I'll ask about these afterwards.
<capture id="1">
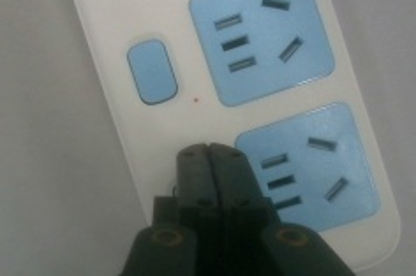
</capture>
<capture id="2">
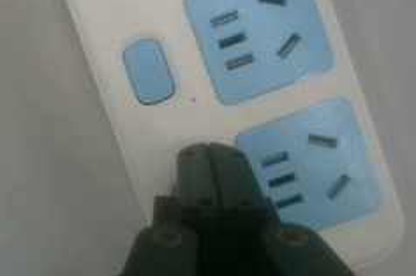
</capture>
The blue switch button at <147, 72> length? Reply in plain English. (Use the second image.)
Taking its longest dimension, the blue switch button at <147, 72> measures about 18 mm.
